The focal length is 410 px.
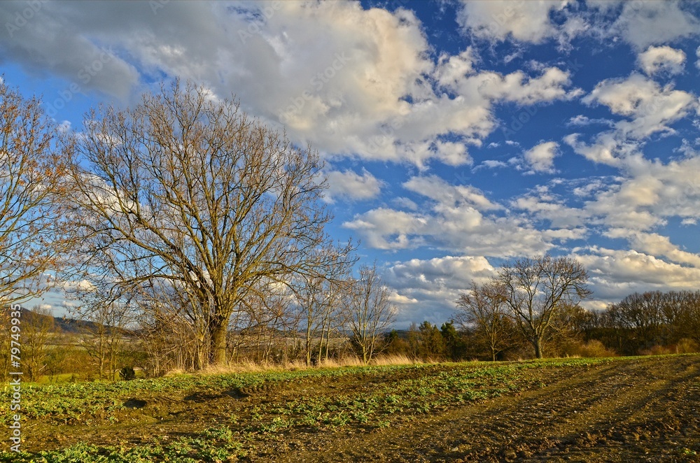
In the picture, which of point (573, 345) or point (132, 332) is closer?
point (132, 332)

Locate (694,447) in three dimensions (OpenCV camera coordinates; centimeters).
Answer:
(413, 259, 490)

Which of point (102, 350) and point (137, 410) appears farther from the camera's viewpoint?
point (102, 350)

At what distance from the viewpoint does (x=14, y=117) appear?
10.6 metres

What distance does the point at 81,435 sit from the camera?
570 centimetres

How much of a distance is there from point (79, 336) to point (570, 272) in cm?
4455

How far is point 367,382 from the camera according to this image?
11.1 meters

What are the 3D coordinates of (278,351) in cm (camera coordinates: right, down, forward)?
(-343, 580, 1972)

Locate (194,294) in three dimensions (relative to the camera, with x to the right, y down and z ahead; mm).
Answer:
(-6223, 2503, 16312)

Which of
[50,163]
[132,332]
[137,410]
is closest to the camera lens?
[137,410]

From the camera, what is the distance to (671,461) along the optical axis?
4.46 metres

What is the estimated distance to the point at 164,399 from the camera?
27.1 ft

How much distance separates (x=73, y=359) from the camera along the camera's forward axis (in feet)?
121

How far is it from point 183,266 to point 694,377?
16.8 m

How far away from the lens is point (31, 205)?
10.8 metres

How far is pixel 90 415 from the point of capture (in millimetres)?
6773

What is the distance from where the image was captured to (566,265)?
42.1 m

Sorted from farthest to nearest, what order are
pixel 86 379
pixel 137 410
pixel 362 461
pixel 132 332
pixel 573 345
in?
pixel 573 345, pixel 86 379, pixel 132 332, pixel 137 410, pixel 362 461

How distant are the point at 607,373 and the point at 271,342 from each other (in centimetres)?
1267

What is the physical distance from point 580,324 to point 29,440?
73.8 metres

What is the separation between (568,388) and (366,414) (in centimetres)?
555

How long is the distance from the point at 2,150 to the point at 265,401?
9226 mm

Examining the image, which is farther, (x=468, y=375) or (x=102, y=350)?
(x=102, y=350)
